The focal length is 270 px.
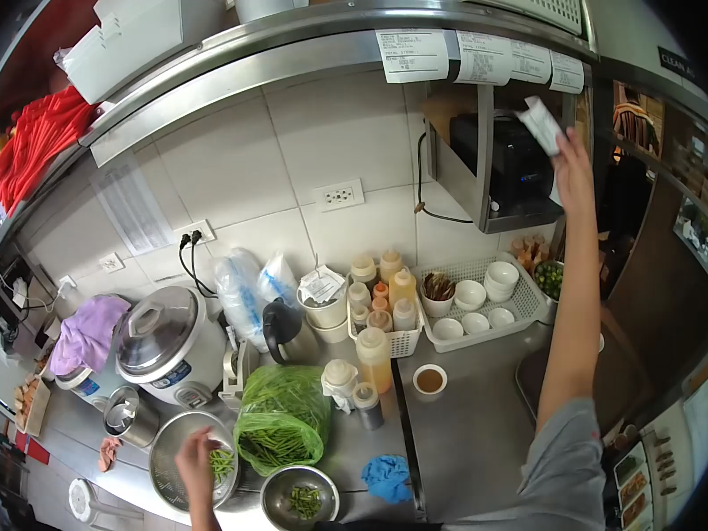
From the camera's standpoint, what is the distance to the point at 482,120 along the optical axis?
318 mm

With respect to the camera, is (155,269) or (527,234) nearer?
(527,234)

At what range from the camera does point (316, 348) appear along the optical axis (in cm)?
74.5

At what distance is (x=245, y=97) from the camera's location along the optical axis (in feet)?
1.538

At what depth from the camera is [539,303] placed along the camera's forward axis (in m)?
0.666

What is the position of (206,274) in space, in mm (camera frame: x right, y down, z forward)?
(-460, 25, 764)

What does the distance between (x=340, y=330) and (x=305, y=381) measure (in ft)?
0.607

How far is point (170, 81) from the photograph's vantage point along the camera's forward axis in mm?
205

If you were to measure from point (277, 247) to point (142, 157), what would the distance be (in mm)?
467

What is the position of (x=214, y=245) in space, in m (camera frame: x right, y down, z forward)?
(-0.405, -0.063, 0.721)

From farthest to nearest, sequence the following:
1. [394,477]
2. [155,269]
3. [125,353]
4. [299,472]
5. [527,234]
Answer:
[155,269] → [527,234] → [125,353] → [299,472] → [394,477]

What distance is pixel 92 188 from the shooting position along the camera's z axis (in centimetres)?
49.4

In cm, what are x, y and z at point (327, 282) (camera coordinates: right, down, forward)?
(-6.6, 4.3, 68.8)

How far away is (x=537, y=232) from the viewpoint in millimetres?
841

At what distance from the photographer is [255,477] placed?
515mm

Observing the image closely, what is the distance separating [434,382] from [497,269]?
40.1 centimetres

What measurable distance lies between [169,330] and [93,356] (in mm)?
301

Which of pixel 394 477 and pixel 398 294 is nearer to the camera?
pixel 394 477

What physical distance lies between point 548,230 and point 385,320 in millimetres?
702

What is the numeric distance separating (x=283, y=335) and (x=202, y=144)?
0.512 m

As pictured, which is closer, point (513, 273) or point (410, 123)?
point (410, 123)

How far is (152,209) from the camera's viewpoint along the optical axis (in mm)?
610

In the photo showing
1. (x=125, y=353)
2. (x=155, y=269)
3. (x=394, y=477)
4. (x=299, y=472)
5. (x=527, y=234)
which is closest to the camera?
(x=394, y=477)
